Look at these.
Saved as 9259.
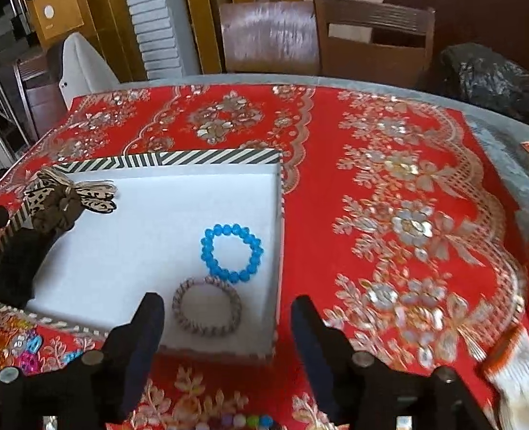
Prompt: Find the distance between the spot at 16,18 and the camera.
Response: 199.9 cm

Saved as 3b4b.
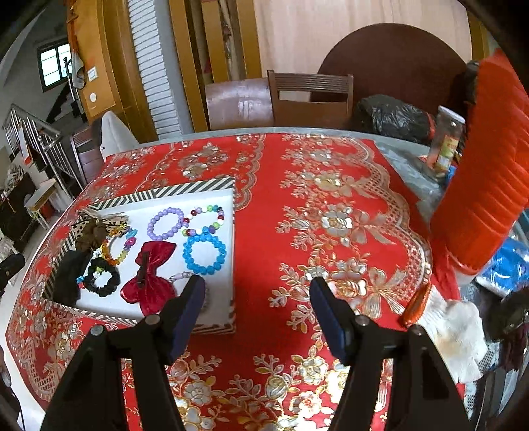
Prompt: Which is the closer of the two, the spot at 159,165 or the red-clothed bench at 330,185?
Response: the red-clothed bench at 330,185

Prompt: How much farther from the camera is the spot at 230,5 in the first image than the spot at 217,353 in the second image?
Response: 67.4 cm

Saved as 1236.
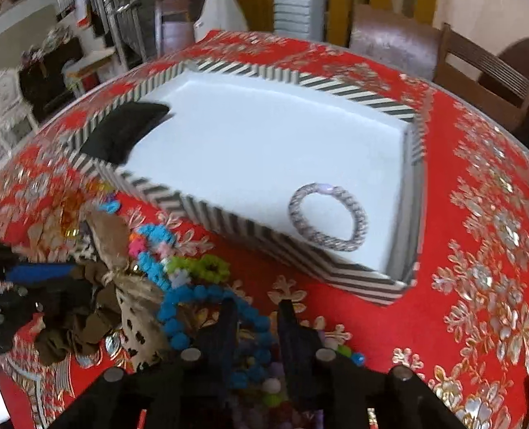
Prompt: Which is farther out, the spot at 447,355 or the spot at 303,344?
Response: the spot at 447,355

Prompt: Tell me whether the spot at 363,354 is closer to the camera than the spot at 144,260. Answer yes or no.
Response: yes

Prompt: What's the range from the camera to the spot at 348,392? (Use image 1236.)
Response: 5.6 cm

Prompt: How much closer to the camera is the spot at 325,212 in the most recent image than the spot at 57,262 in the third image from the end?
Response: 8.6 cm

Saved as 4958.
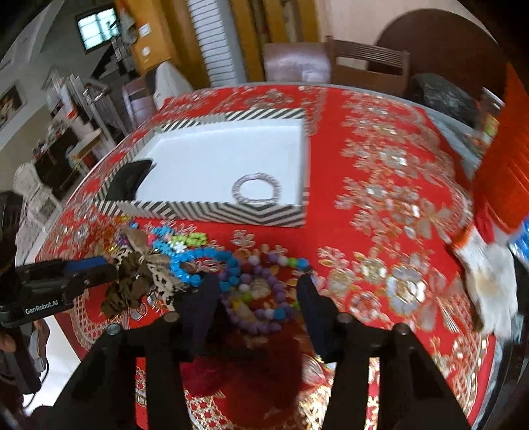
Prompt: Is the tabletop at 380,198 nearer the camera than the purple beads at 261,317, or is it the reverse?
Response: the purple beads

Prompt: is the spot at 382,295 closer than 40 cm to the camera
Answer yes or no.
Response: yes

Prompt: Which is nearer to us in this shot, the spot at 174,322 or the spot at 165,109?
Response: the spot at 174,322

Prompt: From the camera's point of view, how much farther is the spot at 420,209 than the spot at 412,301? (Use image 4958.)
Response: 5.4 cm

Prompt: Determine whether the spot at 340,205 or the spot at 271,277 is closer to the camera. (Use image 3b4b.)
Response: the spot at 271,277

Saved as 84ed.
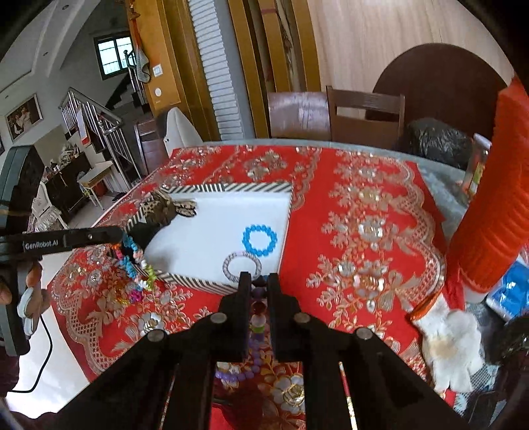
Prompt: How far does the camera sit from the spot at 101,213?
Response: 217.0 cm

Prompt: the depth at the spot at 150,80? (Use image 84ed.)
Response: 101.4 cm

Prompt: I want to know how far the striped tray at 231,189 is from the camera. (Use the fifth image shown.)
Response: 41.7 cm

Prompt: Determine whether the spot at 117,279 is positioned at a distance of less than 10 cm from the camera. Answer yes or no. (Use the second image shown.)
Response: no

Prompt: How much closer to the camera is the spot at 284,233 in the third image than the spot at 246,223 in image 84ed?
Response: 23.6 cm

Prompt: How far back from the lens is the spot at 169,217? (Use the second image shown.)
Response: 31.3 cm

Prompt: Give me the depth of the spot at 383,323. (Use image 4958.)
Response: 13.4 cm

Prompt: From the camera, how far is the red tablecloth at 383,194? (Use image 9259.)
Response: 32.4 cm

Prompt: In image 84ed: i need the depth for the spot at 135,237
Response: 34.3 cm

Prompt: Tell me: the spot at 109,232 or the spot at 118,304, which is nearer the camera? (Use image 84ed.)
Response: the spot at 109,232

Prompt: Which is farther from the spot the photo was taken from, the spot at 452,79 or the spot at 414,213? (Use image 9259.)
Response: the spot at 452,79

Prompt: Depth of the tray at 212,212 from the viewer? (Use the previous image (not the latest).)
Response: 20.8 cm

